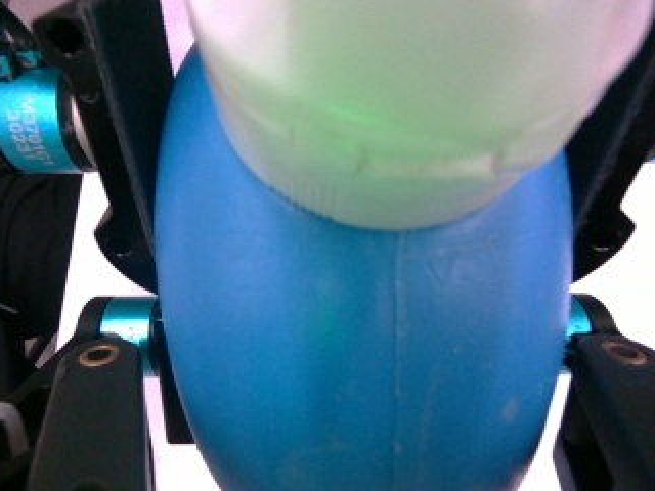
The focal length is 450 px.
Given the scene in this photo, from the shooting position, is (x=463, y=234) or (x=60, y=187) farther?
(x=60, y=187)

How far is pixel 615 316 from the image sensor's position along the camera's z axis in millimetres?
284

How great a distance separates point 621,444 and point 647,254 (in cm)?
29.1

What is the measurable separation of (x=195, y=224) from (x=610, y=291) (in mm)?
301

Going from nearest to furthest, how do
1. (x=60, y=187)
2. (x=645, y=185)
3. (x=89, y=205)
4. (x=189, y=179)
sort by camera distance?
(x=189, y=179) → (x=89, y=205) → (x=645, y=185) → (x=60, y=187)

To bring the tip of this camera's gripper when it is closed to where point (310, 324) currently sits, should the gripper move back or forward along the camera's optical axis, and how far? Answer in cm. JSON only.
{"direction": "back", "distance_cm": 5.5}

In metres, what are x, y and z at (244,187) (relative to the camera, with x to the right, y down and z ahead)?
(-0.011, -0.008, 0.057)

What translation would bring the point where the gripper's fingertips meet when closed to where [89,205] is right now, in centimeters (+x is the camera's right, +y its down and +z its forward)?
(-16.0, -3.4, 17.5)

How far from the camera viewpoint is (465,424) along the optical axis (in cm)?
6.3

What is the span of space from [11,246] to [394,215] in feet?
1.41

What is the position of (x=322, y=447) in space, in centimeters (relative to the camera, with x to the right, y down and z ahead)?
(-0.1, 2.8, 6.2)

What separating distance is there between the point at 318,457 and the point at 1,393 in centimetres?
38.2

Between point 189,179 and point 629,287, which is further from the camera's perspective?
point 629,287

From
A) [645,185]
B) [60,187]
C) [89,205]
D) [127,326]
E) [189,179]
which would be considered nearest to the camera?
[189,179]

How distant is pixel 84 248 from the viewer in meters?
0.27

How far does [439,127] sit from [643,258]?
313mm

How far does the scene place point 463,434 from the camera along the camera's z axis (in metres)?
0.06

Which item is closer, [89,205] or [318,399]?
[318,399]

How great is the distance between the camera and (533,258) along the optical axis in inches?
2.40

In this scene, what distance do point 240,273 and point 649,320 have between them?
1.007 ft

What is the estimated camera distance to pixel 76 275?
267 millimetres

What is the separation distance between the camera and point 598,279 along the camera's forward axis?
11.50 inches

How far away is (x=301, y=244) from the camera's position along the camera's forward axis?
0.06 meters

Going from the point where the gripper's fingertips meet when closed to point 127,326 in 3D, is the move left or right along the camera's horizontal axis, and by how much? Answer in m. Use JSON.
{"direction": "left", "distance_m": 0.035}

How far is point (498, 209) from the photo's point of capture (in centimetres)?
5.9

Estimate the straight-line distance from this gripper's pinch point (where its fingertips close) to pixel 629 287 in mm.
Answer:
260

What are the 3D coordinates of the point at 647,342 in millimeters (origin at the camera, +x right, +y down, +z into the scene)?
(187, 57, 279)
